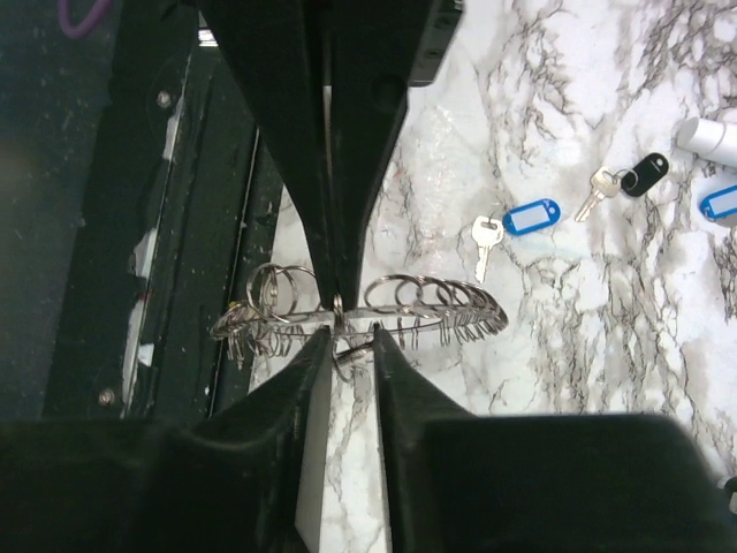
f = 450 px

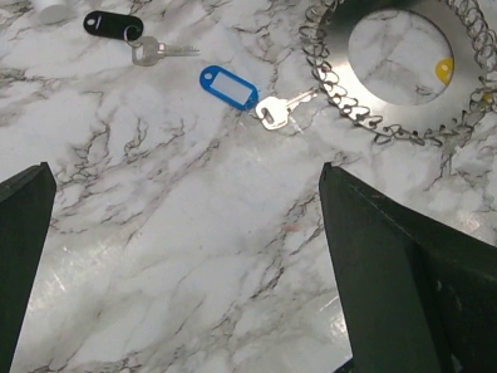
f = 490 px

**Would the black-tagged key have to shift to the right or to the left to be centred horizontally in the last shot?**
Right

